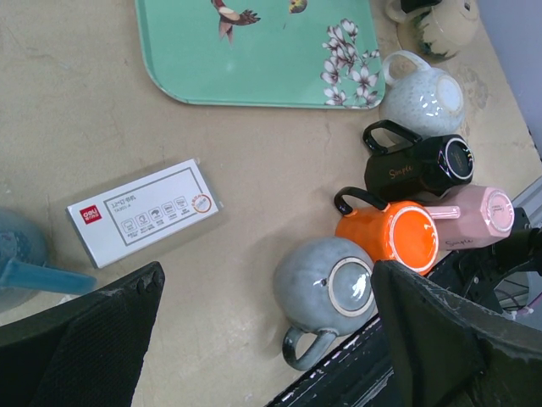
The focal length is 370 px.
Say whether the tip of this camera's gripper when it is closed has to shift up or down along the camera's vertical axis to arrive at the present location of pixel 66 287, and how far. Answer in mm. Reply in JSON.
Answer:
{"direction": "down", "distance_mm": 31}

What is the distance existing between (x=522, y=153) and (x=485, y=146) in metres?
0.105

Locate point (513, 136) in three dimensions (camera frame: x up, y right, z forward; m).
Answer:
(0.122, 0.439, 0.628)

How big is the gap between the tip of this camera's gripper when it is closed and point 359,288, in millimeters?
205

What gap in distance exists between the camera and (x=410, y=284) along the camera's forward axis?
0.386 ft

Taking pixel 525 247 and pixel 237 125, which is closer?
pixel 237 125

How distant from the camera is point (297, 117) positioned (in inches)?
17.26

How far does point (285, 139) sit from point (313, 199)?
0.078 m

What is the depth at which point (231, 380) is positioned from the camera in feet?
1.168

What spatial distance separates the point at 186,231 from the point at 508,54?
0.702 m

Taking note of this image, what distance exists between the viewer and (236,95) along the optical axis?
1.332 feet

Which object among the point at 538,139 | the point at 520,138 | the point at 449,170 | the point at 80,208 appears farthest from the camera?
the point at 538,139

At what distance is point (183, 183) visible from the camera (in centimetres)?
33.3

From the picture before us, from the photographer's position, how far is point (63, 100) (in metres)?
0.337

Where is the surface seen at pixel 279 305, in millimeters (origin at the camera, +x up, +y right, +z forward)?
(-107, 9, 382)

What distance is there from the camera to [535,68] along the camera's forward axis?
64.7 cm

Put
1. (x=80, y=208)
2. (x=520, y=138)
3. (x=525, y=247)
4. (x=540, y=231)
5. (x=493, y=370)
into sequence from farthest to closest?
(x=520, y=138) → (x=525, y=247) → (x=540, y=231) → (x=80, y=208) → (x=493, y=370)

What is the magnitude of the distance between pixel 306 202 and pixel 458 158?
17.4 cm

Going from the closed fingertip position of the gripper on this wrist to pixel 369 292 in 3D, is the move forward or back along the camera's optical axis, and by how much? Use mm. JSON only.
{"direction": "forward", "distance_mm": 186}

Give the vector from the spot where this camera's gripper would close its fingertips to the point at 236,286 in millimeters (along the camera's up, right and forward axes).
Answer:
(-58, -36, 226)

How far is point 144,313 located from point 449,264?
18.87 inches

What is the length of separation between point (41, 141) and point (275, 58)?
0.854 ft

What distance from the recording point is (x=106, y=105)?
0.351 m

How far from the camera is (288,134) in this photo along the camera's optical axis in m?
0.429

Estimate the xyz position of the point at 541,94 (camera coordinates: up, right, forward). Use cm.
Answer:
(20.7, 51.5, 65.5)

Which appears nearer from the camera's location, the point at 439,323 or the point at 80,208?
the point at 439,323

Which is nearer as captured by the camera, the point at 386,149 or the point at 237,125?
the point at 237,125
